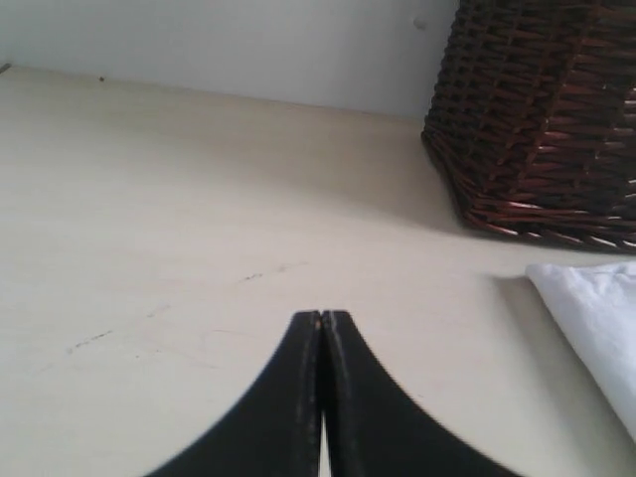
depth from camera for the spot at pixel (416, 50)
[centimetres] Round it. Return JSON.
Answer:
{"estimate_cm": 63}
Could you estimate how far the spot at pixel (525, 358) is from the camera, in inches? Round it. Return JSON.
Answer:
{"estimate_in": 13}
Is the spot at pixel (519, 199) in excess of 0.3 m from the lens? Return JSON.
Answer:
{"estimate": true}
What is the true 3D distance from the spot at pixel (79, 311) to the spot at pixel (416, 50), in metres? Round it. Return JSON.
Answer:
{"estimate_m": 0.50}
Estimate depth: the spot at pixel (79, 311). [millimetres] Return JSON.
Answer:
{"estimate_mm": 328}
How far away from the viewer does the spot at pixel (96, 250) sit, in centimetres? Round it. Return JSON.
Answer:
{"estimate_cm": 38}
